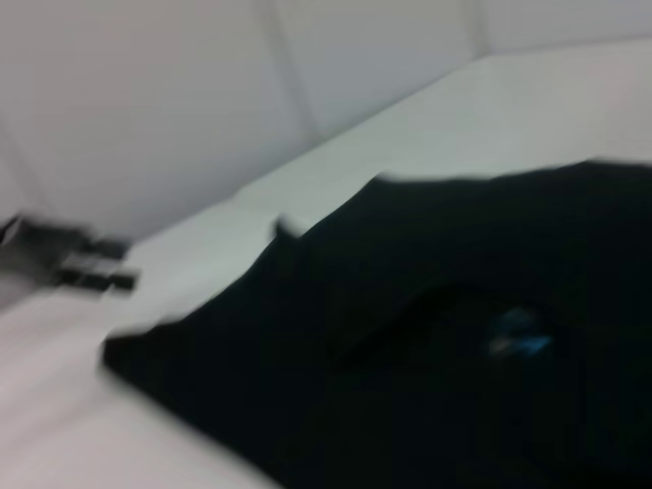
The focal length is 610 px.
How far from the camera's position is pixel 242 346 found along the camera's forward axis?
451 millimetres

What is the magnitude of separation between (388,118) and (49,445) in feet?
2.22

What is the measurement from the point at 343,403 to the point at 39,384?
27.8 centimetres

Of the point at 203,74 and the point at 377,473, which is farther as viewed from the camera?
the point at 203,74

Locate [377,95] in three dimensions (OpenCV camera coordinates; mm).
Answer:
(73, -243, 993)

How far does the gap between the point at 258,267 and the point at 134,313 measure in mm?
121

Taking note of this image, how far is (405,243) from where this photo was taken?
0.52 metres

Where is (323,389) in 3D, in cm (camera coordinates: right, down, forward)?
(-0.5, 8.8, 37.8)

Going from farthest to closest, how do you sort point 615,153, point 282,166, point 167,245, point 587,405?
point 282,166
point 167,245
point 615,153
point 587,405

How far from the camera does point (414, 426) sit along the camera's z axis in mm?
331

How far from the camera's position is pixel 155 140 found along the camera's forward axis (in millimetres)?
809

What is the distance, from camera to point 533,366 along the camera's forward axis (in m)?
0.34

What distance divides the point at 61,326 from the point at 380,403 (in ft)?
1.22

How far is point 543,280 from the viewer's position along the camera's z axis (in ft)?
1.34

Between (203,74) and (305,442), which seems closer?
(305,442)

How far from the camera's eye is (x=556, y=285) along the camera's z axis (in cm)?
40.0

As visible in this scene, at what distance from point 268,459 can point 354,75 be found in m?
0.73

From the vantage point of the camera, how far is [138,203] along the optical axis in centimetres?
81.7

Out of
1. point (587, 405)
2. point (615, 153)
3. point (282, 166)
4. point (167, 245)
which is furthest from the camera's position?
point (282, 166)

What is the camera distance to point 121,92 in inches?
30.40

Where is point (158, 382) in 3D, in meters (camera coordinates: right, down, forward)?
(-0.124, 0.097, 0.443)

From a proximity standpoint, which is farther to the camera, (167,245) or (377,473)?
(167,245)

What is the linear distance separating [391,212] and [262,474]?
0.31m
